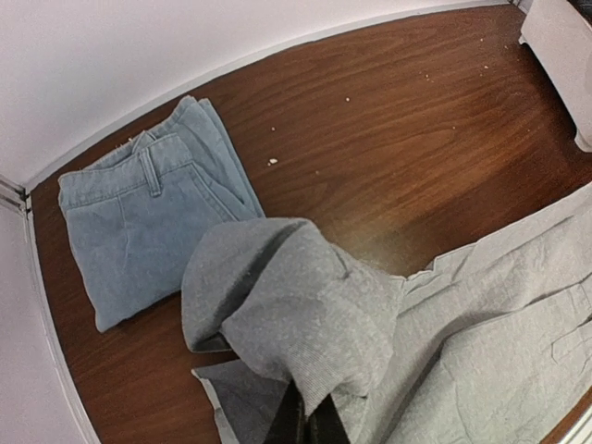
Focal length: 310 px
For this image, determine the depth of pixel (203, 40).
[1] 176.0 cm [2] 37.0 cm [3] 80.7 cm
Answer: 2
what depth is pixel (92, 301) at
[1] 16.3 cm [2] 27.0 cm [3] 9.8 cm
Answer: 2
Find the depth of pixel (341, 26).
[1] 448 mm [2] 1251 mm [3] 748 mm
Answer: 1
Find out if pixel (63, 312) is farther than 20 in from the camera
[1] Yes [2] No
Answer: 2
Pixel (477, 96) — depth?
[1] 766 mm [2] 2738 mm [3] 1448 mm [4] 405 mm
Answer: 4
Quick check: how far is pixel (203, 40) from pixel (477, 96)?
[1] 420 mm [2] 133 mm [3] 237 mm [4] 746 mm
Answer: 1
